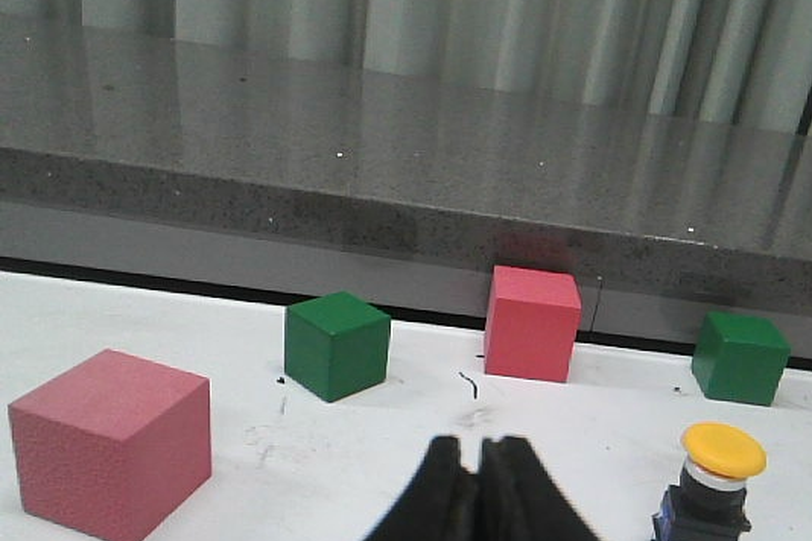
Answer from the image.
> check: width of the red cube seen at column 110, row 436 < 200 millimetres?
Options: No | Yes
Yes
